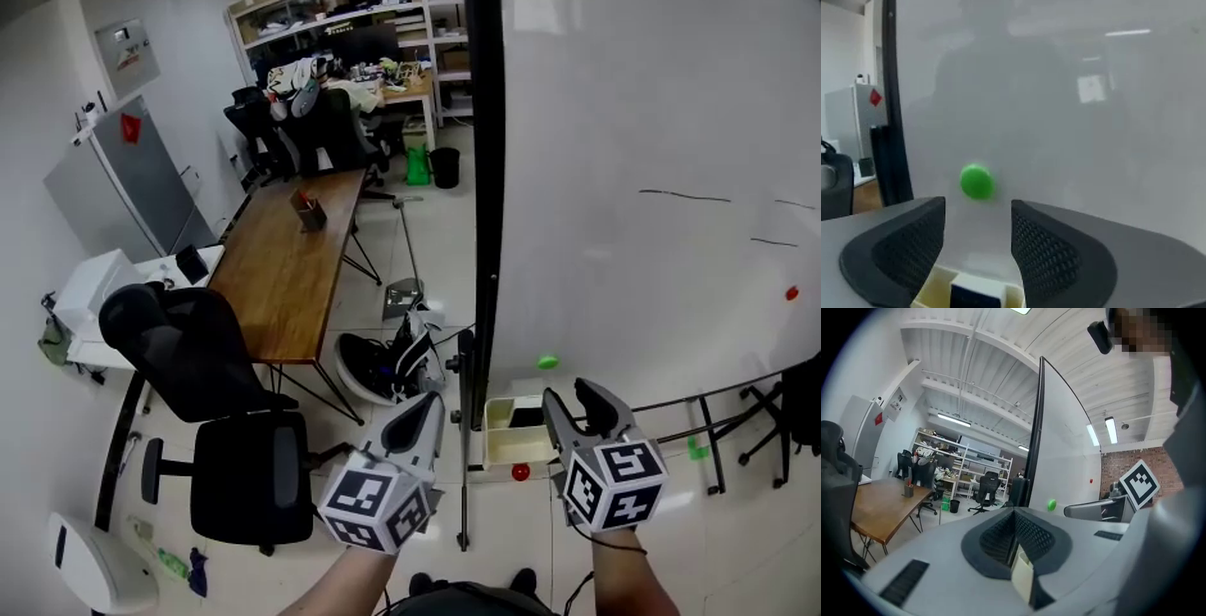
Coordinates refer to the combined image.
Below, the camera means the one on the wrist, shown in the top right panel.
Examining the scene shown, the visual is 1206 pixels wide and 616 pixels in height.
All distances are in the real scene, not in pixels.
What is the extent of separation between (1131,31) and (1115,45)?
0.066 ft

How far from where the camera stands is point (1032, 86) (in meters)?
0.14

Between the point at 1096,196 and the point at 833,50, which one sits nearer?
the point at 1096,196

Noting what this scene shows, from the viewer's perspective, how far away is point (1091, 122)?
141 mm

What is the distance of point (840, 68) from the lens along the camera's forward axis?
1594 mm

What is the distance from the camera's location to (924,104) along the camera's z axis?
16.0 cm

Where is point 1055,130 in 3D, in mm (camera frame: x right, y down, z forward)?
(34, -19, 147)

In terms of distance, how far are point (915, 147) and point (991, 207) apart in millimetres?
100

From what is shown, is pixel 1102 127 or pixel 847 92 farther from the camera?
pixel 847 92

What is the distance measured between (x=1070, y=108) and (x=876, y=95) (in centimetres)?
236.1

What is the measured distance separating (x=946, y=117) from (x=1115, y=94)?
15.1 centimetres

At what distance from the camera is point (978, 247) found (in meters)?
0.19

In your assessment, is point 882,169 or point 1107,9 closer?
point 1107,9

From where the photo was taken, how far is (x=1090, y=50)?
0.407 ft

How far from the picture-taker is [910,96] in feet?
0.52

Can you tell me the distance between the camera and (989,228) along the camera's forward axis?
7.17 inches

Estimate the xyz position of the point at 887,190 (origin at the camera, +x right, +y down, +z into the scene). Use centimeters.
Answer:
(-13.5, 4.8, 16.9)
